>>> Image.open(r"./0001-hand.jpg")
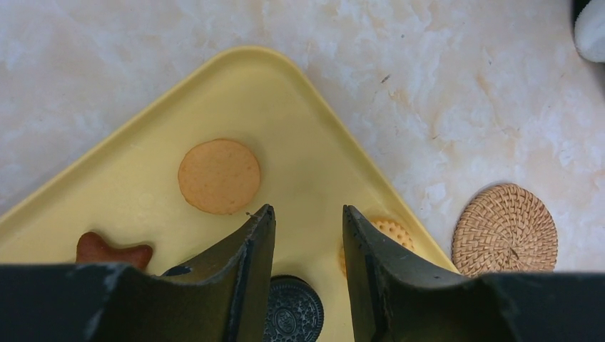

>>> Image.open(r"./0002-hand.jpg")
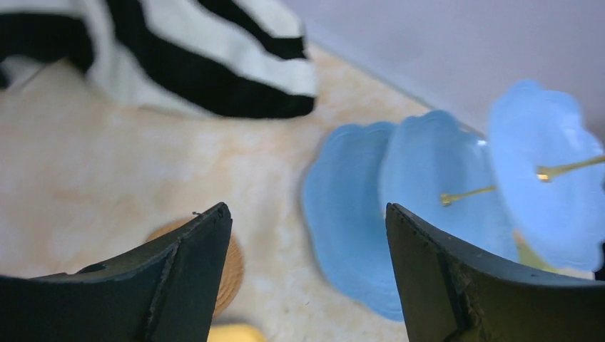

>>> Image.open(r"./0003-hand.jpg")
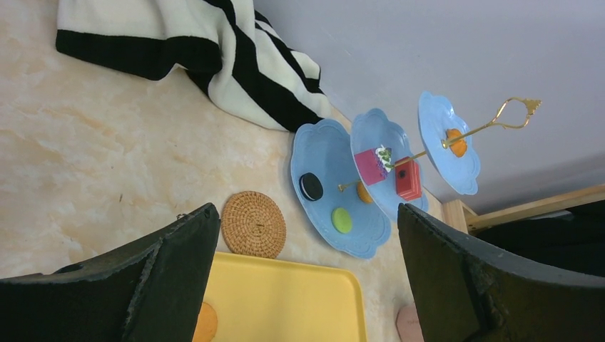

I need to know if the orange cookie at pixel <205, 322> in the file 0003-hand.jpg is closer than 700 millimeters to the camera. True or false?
True.
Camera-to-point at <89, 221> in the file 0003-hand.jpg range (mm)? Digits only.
285
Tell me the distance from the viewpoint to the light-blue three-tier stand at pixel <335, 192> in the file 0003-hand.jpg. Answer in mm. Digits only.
549
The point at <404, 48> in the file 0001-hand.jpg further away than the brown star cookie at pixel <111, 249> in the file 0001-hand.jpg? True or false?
True.
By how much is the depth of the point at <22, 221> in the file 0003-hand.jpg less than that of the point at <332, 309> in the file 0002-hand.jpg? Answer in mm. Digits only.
95
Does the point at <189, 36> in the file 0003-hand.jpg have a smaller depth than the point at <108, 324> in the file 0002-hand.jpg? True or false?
False.
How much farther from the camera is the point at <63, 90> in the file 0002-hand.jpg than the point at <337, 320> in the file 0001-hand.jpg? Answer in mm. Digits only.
96
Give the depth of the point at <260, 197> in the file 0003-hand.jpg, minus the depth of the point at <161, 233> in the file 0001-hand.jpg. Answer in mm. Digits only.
256
